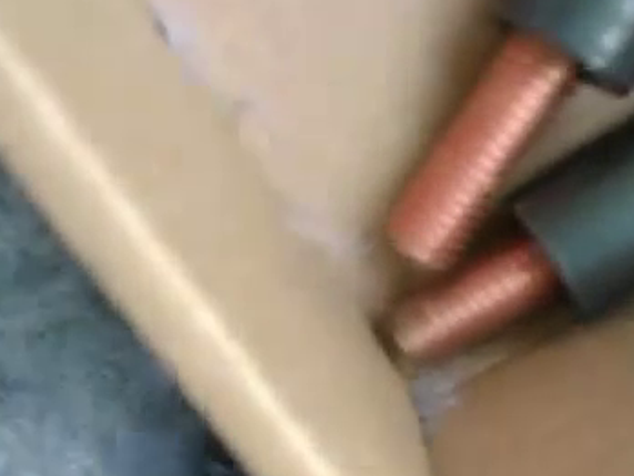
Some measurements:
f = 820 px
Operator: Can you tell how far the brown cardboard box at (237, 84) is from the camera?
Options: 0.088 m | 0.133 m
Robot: 0.088 m
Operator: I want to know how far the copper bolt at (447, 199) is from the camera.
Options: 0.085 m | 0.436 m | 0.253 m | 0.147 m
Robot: 0.085 m
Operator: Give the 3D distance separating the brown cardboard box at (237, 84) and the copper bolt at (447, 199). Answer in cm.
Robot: 2.5 cm.
